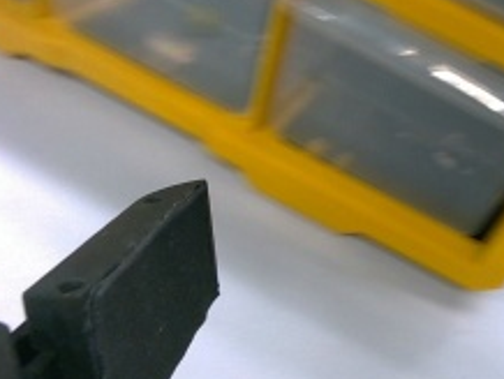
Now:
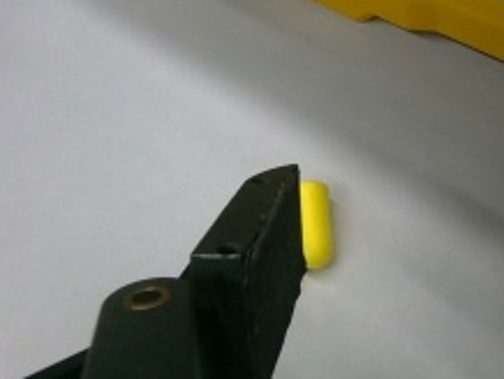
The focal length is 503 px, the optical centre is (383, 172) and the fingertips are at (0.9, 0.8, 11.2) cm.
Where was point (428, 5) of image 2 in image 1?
[63, 49]
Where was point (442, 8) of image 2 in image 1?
[72, 51]
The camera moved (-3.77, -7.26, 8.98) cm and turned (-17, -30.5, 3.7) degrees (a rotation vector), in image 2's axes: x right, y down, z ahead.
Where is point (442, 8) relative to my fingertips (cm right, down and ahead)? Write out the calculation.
Same point in image 1: (72, 51)
Lens distortion: small
Without the rotation = (72, 51) rotated by (17, 30.5, -3.7) degrees = (348, -79)
Shift in x = 348 - 442 = -94 px
Pixels from centre = 348 - 383 = -35 px
Depth = (focal length * move right - pixels from centre * move ahead) / shift = (503 * (-3.77) - (-35) * 8.98) / (-94) = (-1896.31 - (-314.3)) / (-94) = -1582.01 / (-94) = 16.8 cm
Right of the camera = (x - centre x) * depth / focal length = (442 - 383) * 16.8 / 503 = 2.0 cm
Down from the camera = (y - centre y) * depth / focal length = (8 - 172) * 16.8 / 503 = -5.5 cm
From the fingertips = (right, down, depth) - fingertips = (2.0, -5.5, 16.8) - (0.9, 0.8, 11.2) = (1.1, -6.3, 5.6) cm
Would closing now pinch that exact spot? no
